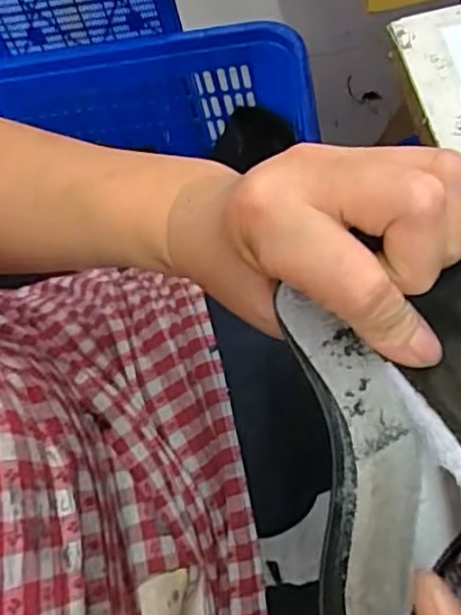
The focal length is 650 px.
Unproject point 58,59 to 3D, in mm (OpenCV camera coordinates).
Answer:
(-266, -394, 1004)

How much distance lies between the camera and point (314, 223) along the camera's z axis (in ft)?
0.670

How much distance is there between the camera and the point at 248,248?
221 mm

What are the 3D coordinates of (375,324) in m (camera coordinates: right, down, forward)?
(0.047, 0.004, 0.205)

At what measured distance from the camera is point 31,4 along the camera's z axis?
4.381ft

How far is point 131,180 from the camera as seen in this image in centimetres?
28.9

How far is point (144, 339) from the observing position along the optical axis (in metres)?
0.461

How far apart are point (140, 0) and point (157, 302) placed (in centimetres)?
109.8

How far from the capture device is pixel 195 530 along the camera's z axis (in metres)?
0.422

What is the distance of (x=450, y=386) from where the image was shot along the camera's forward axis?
22.6 centimetres

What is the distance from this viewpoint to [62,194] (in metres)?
0.297

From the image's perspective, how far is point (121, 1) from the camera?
1.342 meters

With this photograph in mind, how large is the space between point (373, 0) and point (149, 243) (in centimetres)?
35.3

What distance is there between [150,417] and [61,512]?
0.188 m

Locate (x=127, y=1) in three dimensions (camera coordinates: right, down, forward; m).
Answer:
(-0.221, -0.664, 1.343)
